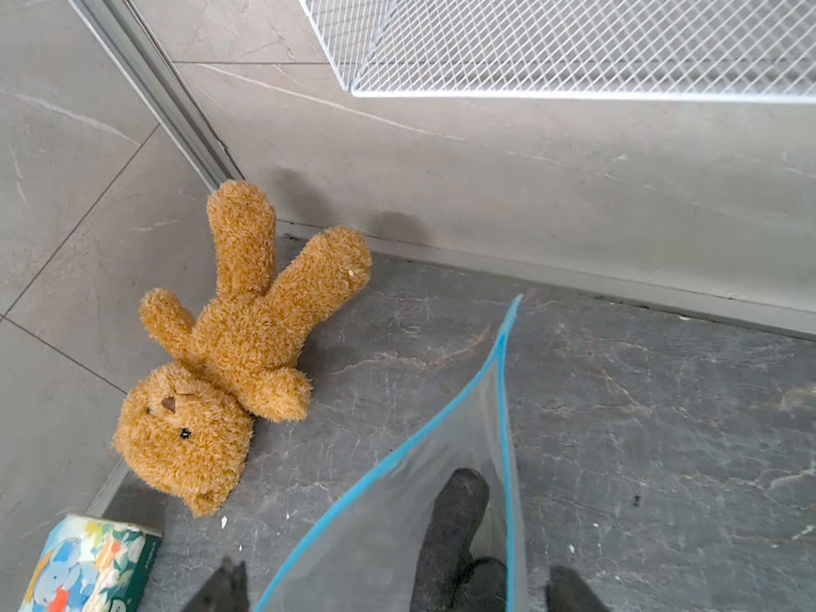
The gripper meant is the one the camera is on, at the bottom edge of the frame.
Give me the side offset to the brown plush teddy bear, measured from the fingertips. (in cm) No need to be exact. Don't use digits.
Seventeen centimetres to the left.
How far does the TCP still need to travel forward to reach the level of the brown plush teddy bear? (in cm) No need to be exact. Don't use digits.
Thirty-five centimetres.
